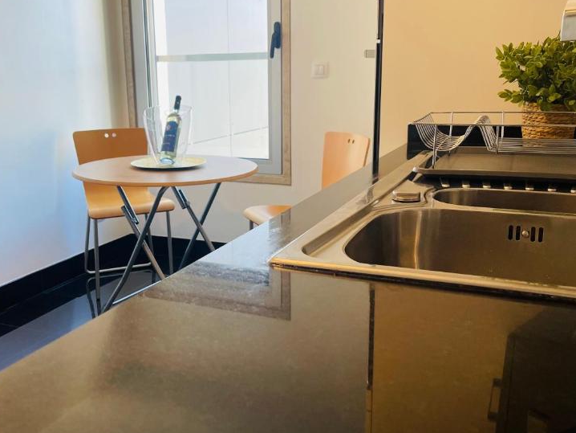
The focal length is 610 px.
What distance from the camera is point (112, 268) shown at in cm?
367

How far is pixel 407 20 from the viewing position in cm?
215

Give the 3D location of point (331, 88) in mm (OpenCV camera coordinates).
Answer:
(251, -739, 3546)

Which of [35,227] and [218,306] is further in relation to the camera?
[35,227]

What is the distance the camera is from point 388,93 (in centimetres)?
222

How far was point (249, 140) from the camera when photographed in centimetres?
395

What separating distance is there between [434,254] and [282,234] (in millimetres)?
346

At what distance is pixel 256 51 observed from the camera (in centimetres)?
376

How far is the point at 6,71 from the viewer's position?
3071 mm

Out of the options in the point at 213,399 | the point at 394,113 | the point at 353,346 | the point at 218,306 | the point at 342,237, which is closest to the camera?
the point at 213,399

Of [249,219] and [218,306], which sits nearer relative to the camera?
[218,306]

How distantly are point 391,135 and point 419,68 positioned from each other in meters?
0.25

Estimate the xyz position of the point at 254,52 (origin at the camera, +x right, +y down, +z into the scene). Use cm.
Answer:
(-21, -102, 376)

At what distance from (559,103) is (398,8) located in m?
0.66

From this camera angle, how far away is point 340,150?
300 centimetres

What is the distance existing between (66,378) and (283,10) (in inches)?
131

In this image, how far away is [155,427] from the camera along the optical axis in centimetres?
43

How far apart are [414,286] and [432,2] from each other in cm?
163

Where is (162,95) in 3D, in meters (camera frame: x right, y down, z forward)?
(-0.85, -0.82, 4.06)

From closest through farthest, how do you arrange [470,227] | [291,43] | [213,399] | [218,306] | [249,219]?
[213,399], [218,306], [470,227], [249,219], [291,43]

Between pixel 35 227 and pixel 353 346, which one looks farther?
pixel 35 227

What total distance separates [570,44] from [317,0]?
1.94m

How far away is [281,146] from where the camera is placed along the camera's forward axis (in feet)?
12.3
